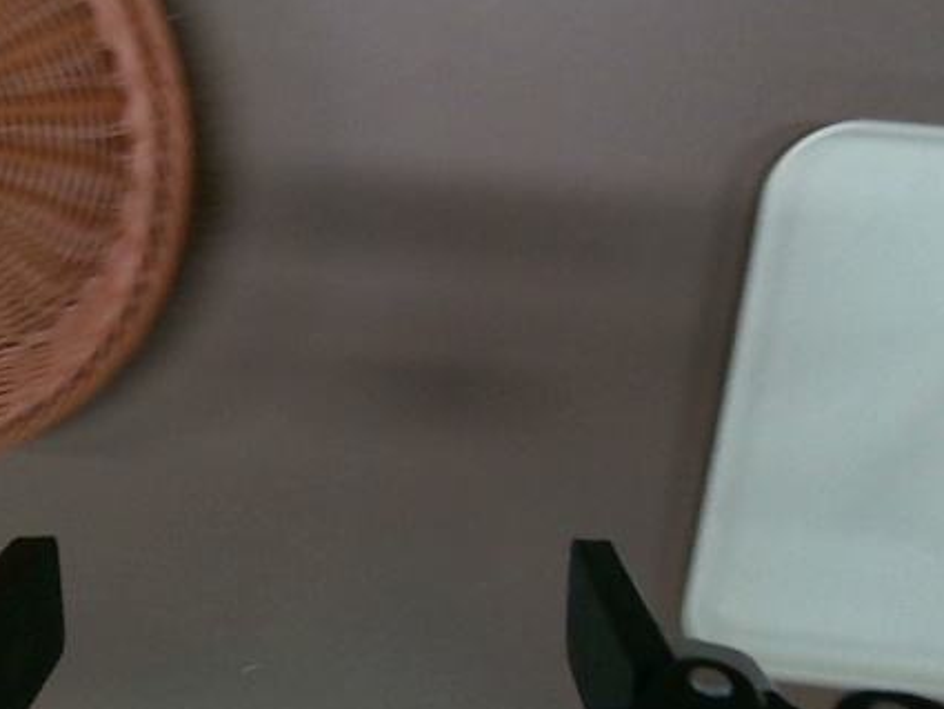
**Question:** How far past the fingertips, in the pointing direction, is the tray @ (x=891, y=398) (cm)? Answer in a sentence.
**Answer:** Along the gripper's pointing direction, the tray @ (x=891, y=398) lies ahead of the fingertips by 21.5 centimeters.

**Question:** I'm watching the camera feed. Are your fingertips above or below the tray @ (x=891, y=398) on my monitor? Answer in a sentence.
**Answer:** The fingertips appear below the tray @ (x=891, y=398) in the camera image.

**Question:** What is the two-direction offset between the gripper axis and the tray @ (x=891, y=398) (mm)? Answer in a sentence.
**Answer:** The in-plane displacement from the gripper axis to the tray @ (x=891, y=398) amounts to 240 millimeters to the right and 40 millimeters down.

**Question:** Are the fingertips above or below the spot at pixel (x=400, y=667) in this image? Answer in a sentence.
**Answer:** In the image, the fingertips are above the spot at pixel (x=400, y=667).

